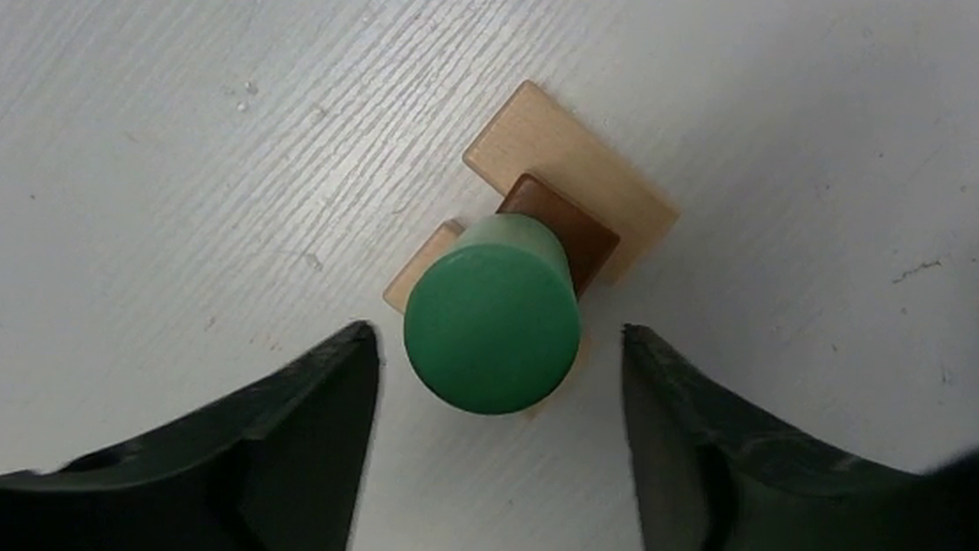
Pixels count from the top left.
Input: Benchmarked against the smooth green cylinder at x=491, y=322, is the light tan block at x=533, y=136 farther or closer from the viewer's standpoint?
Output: Farther
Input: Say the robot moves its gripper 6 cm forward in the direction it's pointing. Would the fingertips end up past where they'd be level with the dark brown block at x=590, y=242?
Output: Yes
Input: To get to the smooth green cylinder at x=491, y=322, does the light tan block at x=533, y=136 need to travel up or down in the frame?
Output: Down
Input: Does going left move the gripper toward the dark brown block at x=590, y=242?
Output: No
